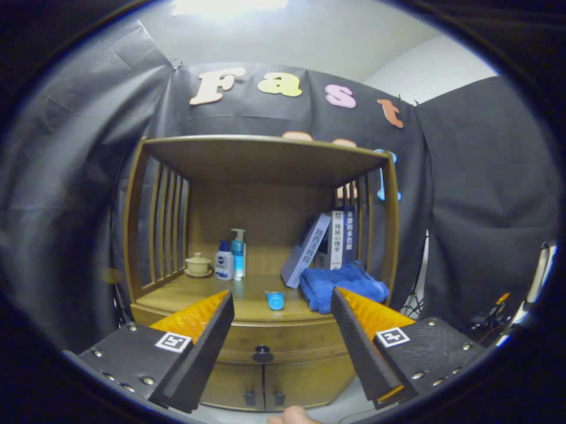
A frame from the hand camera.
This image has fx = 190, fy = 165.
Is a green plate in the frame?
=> No
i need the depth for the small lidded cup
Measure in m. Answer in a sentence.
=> It's roughly 0.517 meters from the lens.
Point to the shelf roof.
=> (260,159)
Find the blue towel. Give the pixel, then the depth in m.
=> (342,281), 0.390 meters
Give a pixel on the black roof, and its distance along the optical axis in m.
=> No black roof in view, so I can't say.
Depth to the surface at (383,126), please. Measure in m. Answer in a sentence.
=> That's 0.943 meters.
